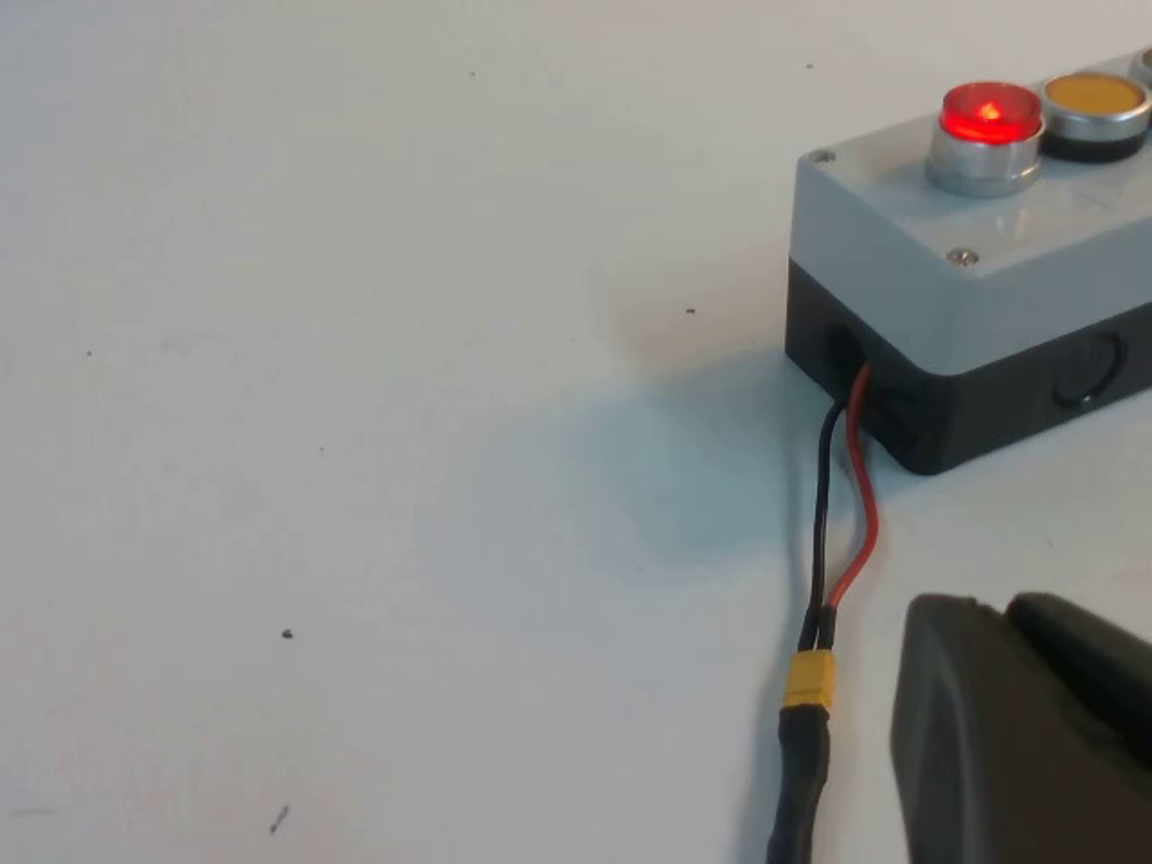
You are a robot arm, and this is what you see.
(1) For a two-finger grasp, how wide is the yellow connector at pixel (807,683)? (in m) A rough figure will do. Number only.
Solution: 0.01
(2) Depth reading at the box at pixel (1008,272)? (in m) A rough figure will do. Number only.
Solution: 0.25
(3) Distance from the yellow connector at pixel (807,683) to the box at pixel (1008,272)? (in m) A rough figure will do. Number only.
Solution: 0.10
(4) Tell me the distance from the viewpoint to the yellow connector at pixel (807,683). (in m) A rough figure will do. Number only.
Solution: 0.24
